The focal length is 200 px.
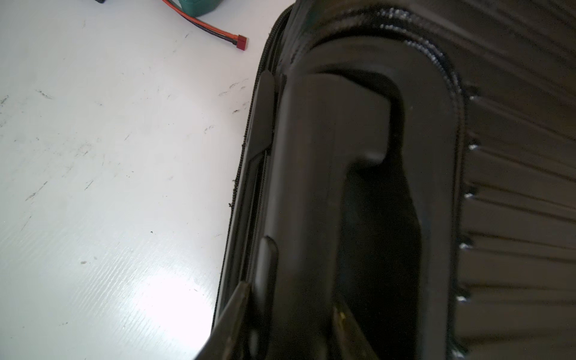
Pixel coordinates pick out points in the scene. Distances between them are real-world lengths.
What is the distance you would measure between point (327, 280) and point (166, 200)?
0.734 feet

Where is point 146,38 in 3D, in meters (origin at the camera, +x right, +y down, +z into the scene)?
(-0.159, -0.149, 0.226)

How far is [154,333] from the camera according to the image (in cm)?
22.6

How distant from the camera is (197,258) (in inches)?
9.45

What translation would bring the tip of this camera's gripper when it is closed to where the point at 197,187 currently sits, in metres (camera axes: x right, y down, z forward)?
(-0.108, -0.041, 0.146)

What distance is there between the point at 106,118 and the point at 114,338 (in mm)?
222

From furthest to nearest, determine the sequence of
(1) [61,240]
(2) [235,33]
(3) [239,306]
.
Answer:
(2) [235,33], (1) [61,240], (3) [239,306]

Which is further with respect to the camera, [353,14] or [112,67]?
[112,67]

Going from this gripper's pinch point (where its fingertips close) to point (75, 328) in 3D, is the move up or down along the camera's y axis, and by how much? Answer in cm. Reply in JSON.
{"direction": "down", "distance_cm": 9.3}

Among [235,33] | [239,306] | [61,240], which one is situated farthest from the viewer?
[235,33]

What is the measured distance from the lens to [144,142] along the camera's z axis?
22.5 cm

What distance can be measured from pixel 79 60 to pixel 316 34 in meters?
0.267

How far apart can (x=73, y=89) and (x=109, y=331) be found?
241 mm

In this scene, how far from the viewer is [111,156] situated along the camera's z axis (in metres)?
0.216

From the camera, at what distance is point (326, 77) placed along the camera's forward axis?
0.246 ft

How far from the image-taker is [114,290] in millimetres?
215

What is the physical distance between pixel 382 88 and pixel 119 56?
0.276m

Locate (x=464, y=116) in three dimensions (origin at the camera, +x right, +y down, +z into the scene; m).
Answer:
(0.074, -0.024, 0.084)

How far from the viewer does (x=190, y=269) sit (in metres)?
0.238

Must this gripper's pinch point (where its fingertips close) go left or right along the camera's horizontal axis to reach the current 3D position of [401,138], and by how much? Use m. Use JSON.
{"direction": "right", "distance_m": 0.046}

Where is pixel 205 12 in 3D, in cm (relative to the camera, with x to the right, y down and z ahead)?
(-9.7, -18.6, 24.0)

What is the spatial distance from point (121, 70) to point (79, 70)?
3.7 cm

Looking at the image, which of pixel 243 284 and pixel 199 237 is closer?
pixel 243 284

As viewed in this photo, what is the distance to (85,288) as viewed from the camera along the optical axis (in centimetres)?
20.8

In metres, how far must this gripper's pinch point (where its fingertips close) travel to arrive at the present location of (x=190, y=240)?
0.184

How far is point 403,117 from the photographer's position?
8.2 cm

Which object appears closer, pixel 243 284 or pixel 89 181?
pixel 243 284
